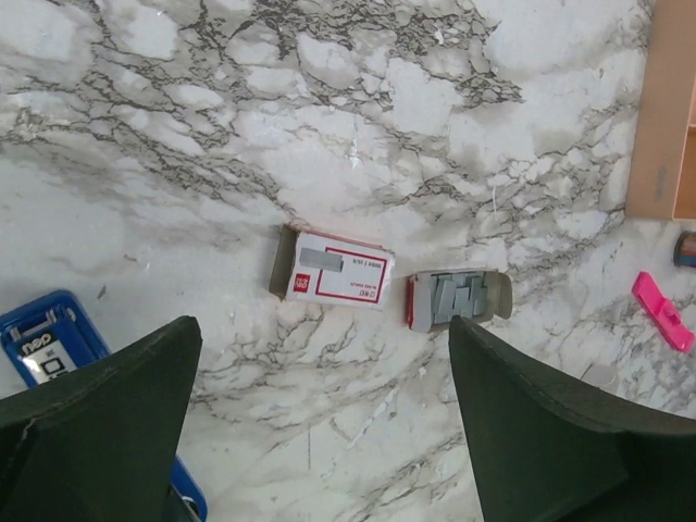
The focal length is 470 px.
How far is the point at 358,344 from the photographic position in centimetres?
30.0

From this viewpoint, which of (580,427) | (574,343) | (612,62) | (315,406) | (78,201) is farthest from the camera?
(574,343)

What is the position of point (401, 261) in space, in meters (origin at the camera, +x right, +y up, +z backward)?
(0.035, 0.000, -0.308)

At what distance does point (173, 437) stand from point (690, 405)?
747 mm

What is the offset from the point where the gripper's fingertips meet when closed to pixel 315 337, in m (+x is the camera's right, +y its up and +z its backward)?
(-0.011, -0.025, -0.132)

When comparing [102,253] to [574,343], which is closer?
[102,253]

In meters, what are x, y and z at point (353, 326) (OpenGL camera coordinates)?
(0.004, -0.041, -0.295)

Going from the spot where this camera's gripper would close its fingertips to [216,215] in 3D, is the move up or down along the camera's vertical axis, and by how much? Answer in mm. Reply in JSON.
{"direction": "up", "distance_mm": 43}

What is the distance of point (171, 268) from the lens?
0.746 feet

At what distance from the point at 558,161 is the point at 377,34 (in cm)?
19.6

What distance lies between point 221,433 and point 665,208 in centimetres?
41.7

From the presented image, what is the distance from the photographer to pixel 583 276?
432mm

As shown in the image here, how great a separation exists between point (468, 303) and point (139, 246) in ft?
0.726

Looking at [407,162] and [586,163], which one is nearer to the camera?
[407,162]

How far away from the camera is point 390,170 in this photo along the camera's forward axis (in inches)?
11.39

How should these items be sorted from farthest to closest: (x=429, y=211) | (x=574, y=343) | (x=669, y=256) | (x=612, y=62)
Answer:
(x=669, y=256), (x=574, y=343), (x=612, y=62), (x=429, y=211)

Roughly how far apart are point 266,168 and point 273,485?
0.188 metres

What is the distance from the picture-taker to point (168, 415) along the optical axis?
11.9 centimetres

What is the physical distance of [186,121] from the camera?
0.220 meters

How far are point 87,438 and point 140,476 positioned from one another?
2.7cm

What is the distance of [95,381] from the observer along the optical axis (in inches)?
3.56

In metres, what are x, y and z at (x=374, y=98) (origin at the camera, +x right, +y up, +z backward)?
(0.015, 0.094, -0.275)

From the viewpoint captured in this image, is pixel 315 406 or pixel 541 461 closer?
pixel 541 461

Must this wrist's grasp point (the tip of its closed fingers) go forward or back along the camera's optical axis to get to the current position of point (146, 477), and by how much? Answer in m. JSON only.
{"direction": "back", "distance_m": 0.043}

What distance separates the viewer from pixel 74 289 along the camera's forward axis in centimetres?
20.6

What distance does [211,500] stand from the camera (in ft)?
0.857

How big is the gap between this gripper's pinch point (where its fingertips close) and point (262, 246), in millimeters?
113
